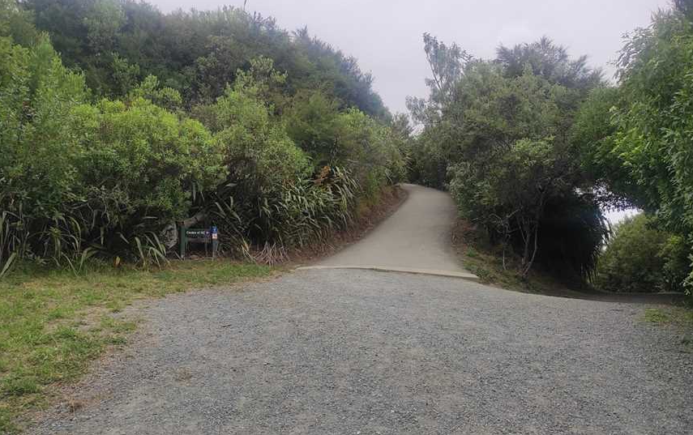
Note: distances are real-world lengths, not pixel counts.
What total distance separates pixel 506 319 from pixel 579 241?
40.1ft

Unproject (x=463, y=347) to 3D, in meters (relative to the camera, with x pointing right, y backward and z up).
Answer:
(1.17, -4.61, -1.31)

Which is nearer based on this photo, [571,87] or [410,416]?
[410,416]

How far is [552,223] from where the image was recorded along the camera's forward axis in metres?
15.7

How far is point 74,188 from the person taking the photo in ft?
25.3

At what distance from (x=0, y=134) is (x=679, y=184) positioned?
28.5 ft

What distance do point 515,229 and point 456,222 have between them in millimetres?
2281

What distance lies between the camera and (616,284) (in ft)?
89.1

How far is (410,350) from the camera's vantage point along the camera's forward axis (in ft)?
14.7

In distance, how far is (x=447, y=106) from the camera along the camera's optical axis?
15.7 m

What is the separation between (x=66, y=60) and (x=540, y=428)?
24953 mm

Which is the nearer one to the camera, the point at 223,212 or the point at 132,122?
the point at 132,122

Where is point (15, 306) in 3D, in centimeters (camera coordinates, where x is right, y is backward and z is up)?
(-374, -520, -101)

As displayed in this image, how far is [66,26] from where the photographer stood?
23363mm

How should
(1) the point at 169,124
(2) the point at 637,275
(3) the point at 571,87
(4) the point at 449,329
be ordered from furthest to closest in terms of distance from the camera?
(2) the point at 637,275 → (3) the point at 571,87 → (1) the point at 169,124 → (4) the point at 449,329

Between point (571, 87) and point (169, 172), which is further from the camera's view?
point (571, 87)

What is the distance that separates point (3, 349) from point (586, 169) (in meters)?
11.5

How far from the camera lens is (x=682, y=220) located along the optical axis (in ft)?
21.8

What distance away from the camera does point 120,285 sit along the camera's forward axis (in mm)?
6742

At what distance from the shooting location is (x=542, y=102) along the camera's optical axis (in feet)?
41.4

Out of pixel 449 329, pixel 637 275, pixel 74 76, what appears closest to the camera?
pixel 449 329

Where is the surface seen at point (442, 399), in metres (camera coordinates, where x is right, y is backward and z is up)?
(0.73, -3.46, -1.37)

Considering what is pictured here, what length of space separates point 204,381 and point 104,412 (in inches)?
29.2
